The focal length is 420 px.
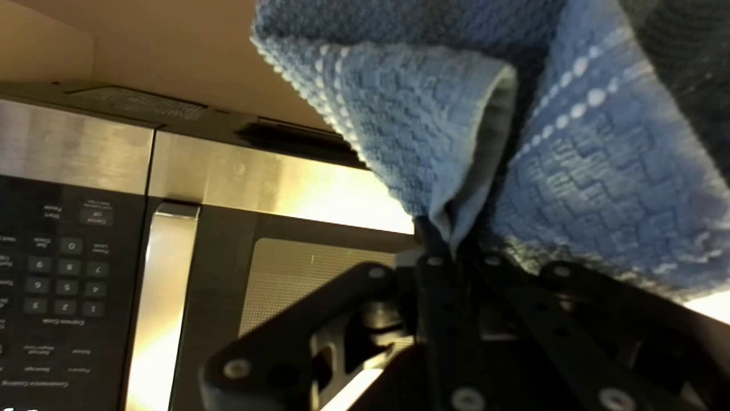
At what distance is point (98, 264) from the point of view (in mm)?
380

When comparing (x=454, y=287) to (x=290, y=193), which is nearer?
(x=454, y=287)

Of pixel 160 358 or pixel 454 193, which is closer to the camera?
pixel 454 193

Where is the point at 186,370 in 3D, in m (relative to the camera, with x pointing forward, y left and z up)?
(0.415, 0.180, -0.163)

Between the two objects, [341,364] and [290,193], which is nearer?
[341,364]

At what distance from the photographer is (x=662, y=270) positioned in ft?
0.401

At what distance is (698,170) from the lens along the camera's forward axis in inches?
4.16

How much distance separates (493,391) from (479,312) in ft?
0.176

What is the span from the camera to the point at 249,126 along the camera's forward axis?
0.517 m

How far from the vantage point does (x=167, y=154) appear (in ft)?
1.222

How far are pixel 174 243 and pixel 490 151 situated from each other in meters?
0.327

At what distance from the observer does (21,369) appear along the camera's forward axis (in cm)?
38.1

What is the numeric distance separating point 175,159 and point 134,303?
0.469 ft

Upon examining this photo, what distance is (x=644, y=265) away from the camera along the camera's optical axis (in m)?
0.124

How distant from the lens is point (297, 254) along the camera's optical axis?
0.428m

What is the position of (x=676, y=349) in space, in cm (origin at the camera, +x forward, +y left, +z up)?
(9.6, -7.1, -3.3)

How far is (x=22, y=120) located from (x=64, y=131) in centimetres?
3.0
